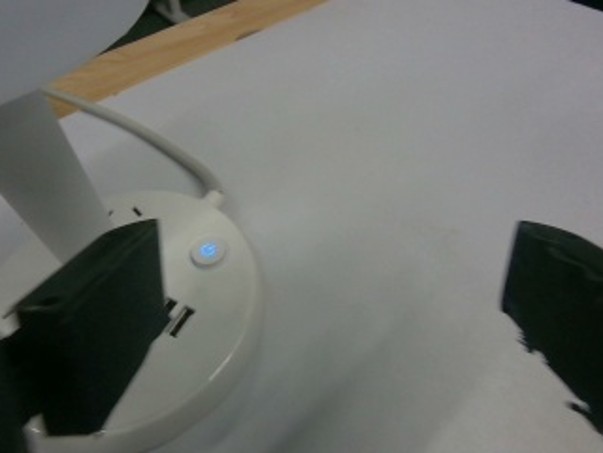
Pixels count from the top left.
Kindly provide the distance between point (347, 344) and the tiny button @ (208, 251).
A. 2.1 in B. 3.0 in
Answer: B.
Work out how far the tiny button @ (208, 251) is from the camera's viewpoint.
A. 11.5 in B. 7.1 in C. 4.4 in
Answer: B.
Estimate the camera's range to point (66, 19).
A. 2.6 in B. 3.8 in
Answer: A.
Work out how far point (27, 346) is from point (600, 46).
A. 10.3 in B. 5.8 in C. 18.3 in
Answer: C.
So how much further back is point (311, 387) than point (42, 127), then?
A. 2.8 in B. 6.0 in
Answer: A.
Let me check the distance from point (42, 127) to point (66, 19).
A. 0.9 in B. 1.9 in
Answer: B.
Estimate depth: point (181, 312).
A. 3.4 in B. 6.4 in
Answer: B.
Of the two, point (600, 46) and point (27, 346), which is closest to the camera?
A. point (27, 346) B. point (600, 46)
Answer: A.
